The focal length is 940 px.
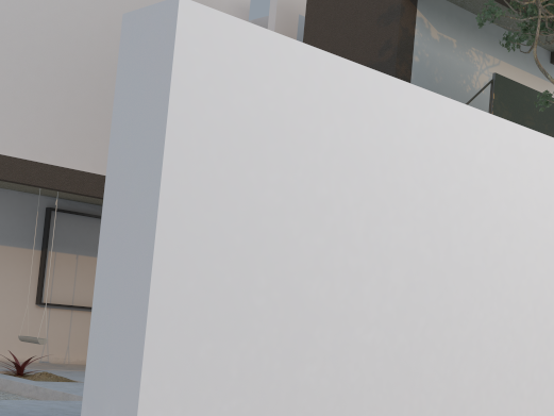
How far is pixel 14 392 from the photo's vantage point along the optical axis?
850cm

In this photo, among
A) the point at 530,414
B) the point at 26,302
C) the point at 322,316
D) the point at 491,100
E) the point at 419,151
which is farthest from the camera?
the point at 26,302

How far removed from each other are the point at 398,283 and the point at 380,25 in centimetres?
717

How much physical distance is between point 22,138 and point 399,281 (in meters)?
7.91

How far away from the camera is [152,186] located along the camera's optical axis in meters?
4.47

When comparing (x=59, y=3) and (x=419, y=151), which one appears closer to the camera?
(x=419, y=151)

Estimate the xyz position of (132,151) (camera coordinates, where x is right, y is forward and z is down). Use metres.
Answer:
(-0.71, 4.64, -0.27)

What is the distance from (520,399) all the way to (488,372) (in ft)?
1.44

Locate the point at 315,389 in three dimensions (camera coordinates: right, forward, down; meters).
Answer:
(0.21, 5.07, 0.99)

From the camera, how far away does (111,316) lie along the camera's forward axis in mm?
4567

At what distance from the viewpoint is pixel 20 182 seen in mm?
10078

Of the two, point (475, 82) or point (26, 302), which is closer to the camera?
point (26, 302)

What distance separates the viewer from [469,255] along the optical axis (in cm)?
604

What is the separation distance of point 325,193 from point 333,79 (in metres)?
0.63

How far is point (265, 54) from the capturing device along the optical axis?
4890 millimetres

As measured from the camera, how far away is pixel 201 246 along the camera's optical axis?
180 inches

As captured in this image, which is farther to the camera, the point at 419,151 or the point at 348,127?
the point at 419,151

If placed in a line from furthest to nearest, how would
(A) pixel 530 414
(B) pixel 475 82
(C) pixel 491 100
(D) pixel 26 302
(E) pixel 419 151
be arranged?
(B) pixel 475 82
(D) pixel 26 302
(C) pixel 491 100
(A) pixel 530 414
(E) pixel 419 151

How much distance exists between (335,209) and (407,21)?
7.32 m

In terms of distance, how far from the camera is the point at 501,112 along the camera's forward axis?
11353 millimetres

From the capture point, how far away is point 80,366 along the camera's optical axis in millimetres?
12248

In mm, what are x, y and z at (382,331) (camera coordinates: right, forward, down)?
(616, 5453, 721)

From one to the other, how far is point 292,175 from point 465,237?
1.56 metres
